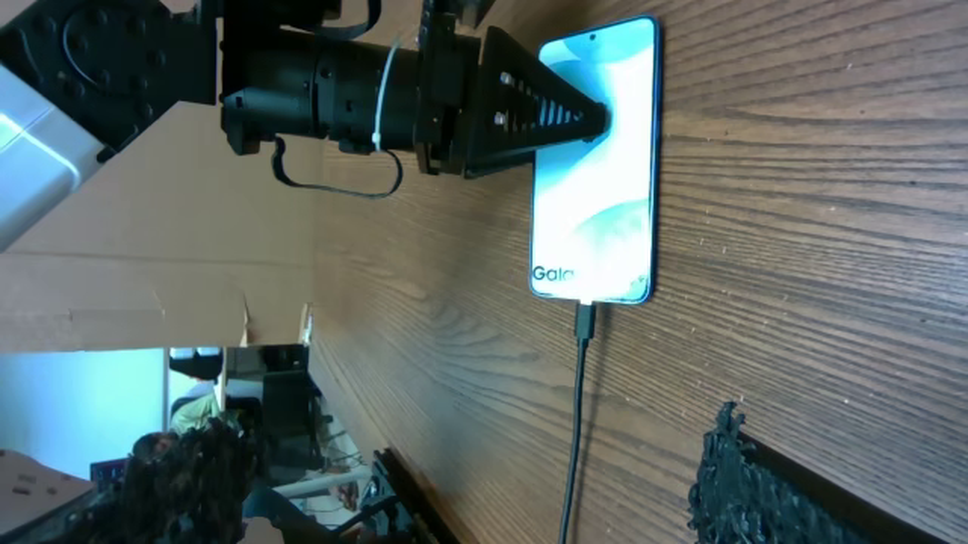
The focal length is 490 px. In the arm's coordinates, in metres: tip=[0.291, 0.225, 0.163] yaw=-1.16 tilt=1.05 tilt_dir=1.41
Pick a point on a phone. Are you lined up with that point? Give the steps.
Phone: pixel (593, 206)
Where the gripper would land if lowered vertically: (847, 375)
Gap right in the image ≈ -0.125 m
Gap up in the image ≈ 0.085 m
Image right, in the arm's axes = (cos(yaw), sin(yaw)) = (cos(-1.16), sin(-1.16)) = (0.399, -0.917)
Image up, in the arm's axes = (-sin(yaw), cos(yaw)) = (0.917, 0.399)
Move = gap right × image right + gap up × image up = -0.125 × (0.399, -0.917) + 0.085 × (0.917, 0.399) = (0.028, 0.149) m
Goal = tip + move = (0.291, 0.225) + (0.028, 0.149) = (0.319, 0.374) m
Length of the move = √(0.028² + 0.149²) = 0.152 m
Lined up (within 0.02 m)? 0.152 ≥ 0.02, so no
